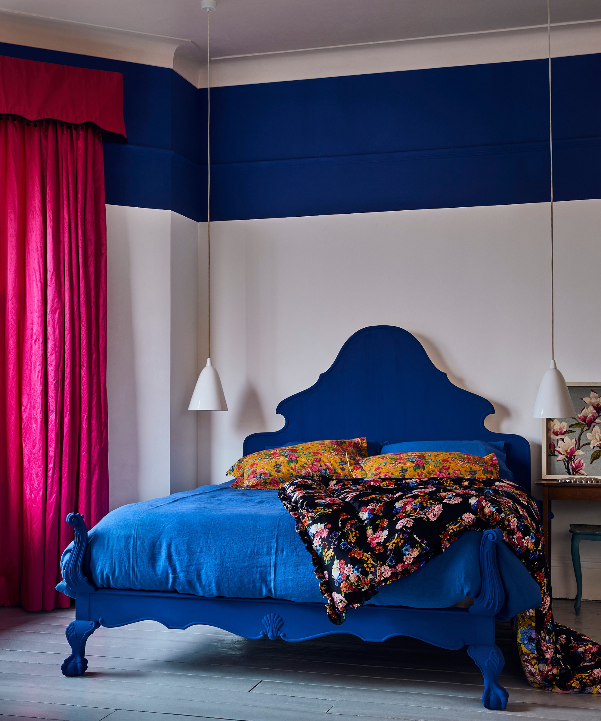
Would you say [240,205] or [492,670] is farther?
[240,205]

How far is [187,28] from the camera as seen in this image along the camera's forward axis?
4.17m

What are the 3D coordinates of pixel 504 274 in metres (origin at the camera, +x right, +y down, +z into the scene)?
(1.23, -0.52, 4.29)

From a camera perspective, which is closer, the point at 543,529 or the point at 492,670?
the point at 492,670

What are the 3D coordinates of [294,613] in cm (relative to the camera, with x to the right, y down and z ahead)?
(-2, 95, 268)

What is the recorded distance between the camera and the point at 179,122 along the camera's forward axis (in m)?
4.48

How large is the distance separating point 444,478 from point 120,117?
2751 mm

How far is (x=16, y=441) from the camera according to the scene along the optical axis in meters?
3.78

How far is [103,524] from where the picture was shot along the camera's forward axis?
2.88 meters

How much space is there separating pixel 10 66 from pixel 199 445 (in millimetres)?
2463

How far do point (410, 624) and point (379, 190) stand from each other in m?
2.79

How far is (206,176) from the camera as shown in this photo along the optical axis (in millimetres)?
4750

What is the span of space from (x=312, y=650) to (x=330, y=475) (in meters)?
0.95

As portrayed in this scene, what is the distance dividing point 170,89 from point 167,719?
3.49 metres

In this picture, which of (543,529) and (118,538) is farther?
(543,529)

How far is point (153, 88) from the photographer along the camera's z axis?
170 inches

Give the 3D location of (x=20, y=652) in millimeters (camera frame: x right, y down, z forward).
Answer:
(-1195, 1250, 3036)

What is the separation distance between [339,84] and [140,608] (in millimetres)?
3374

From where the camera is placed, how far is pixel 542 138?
4.27 metres

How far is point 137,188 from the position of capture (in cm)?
427

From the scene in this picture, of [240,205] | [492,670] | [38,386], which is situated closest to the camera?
[492,670]

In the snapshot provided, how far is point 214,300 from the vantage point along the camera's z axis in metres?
4.70

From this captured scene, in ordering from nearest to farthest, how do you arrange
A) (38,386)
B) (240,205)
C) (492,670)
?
(492,670) → (38,386) → (240,205)
